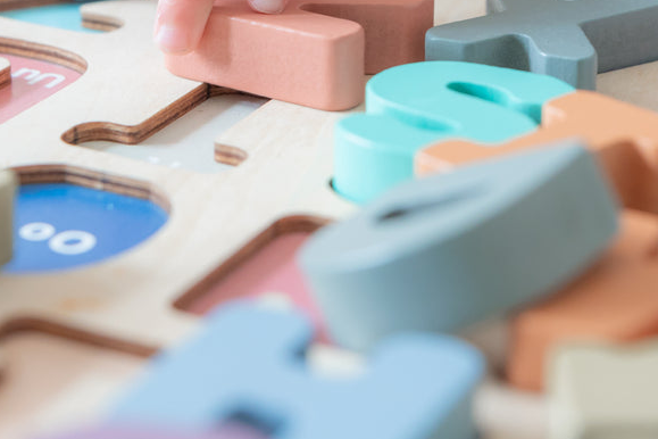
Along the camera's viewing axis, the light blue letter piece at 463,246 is 27.7 cm out.
